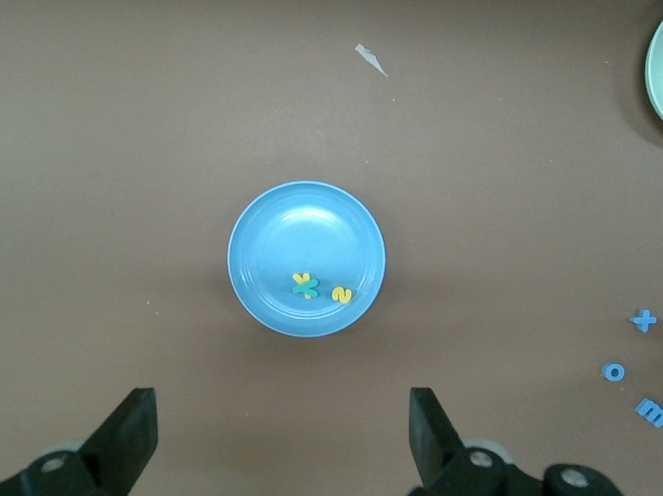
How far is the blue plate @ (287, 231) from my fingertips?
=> 15.5 in
